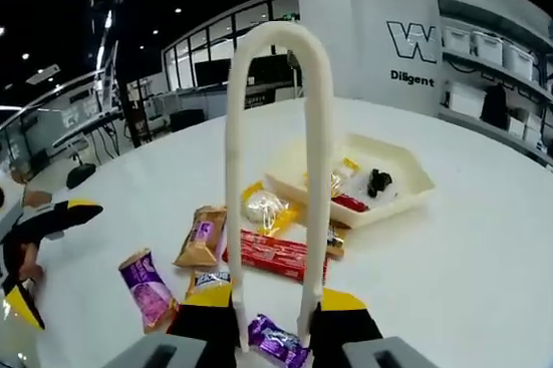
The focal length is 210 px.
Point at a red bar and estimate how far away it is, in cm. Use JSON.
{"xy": [274, 255], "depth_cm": 16.1}
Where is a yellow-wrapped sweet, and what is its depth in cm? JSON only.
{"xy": [264, 208], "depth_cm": 21.1}
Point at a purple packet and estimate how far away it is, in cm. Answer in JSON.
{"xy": [147, 288], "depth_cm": 13.1}
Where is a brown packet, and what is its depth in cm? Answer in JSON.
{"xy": [199, 237], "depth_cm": 18.1}
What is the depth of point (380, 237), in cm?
18.3
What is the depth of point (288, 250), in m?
0.164
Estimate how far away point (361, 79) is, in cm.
212.8
